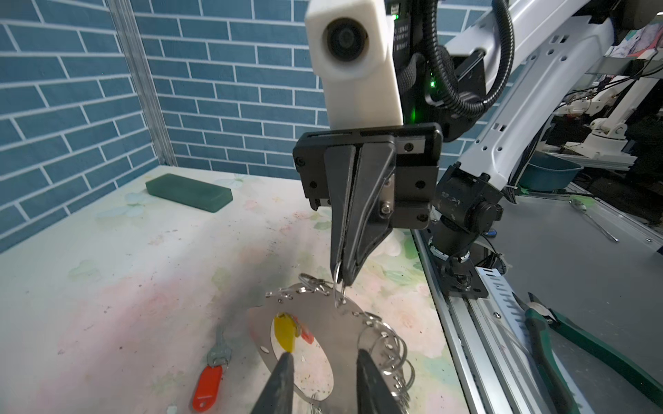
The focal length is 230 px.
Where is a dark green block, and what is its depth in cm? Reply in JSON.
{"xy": [194, 193], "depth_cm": 52.1}
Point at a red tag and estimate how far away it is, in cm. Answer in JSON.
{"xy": [205, 393], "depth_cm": 24.0}
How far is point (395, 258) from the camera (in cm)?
42.9
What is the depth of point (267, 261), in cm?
40.2
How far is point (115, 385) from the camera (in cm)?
24.7
